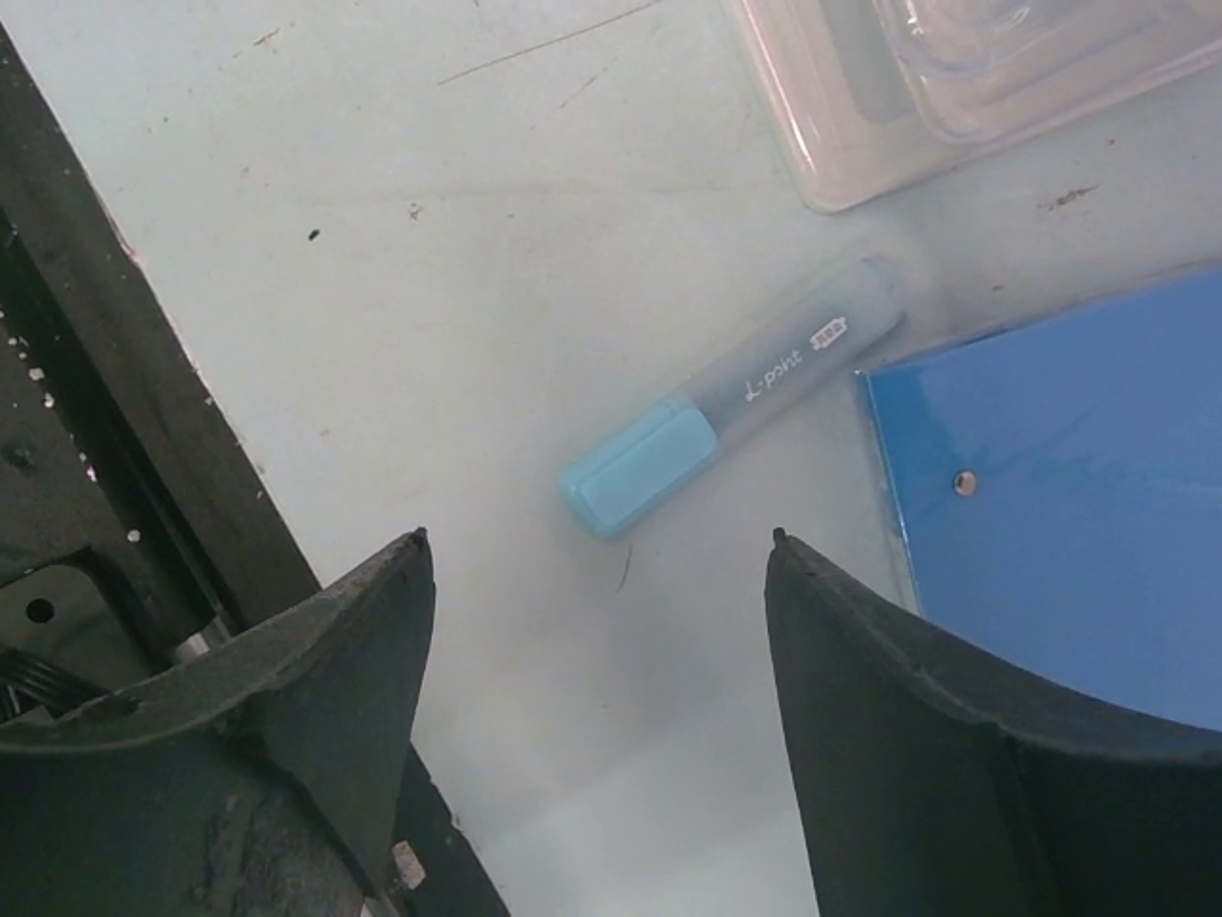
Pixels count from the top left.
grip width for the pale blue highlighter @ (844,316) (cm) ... 2.3
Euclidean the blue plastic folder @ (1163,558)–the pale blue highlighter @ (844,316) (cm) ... 13.9
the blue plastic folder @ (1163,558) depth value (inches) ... 10.7
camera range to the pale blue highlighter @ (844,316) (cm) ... 24.4
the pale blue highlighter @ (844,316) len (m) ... 0.122
